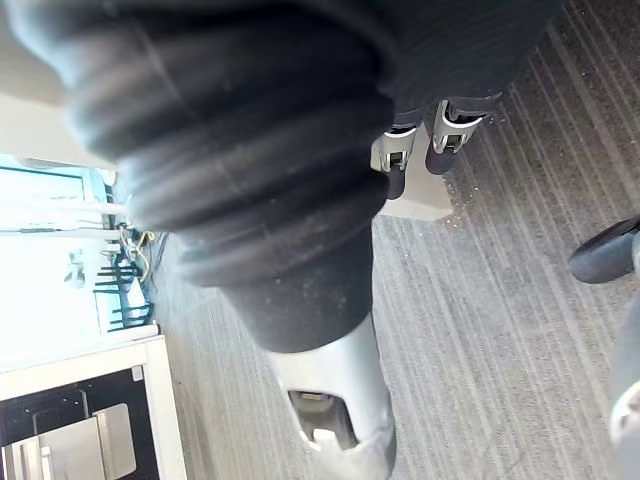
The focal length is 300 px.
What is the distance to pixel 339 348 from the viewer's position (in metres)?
0.069

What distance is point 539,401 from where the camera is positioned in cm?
49.8

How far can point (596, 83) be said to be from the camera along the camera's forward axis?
447 millimetres

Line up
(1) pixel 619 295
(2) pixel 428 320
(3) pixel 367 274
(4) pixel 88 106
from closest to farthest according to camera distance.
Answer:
1. (4) pixel 88 106
2. (3) pixel 367 274
3. (1) pixel 619 295
4. (2) pixel 428 320

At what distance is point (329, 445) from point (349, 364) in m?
0.020

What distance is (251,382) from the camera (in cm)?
98.7

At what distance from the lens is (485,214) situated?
548mm

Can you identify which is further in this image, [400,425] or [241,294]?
[400,425]

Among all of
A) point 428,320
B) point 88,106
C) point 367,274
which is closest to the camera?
point 88,106

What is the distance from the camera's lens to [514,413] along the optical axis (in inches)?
20.50

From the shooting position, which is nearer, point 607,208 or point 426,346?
point 607,208

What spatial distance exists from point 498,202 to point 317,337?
581 mm

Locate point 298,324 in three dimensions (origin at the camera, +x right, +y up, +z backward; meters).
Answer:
(-0.003, -0.016, -0.066)

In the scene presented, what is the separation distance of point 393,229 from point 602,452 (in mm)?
492

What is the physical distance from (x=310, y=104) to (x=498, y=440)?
2.255ft

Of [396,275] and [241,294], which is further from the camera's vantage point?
[396,275]

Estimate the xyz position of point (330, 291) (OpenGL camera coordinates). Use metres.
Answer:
(0.004, -0.008, -0.064)

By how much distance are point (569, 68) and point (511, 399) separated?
0.549 meters

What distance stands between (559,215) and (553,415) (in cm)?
32.3

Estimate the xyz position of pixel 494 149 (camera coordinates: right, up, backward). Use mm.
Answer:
(322, 183, -537)

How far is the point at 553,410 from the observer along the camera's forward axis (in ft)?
1.593

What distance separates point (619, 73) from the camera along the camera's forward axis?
0.429 metres

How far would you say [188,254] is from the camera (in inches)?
2.37
